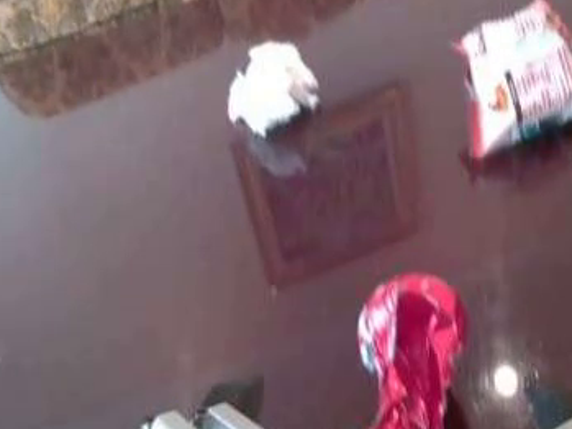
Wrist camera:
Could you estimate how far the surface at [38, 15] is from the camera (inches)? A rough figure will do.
51 inches.
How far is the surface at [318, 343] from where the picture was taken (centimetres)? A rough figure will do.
35 centimetres.
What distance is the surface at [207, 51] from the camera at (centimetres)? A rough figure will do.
74 centimetres.
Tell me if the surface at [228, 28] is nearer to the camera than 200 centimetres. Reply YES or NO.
YES.
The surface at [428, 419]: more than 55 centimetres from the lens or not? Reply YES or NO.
NO.
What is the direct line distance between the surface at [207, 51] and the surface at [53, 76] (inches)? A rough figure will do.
10 inches.
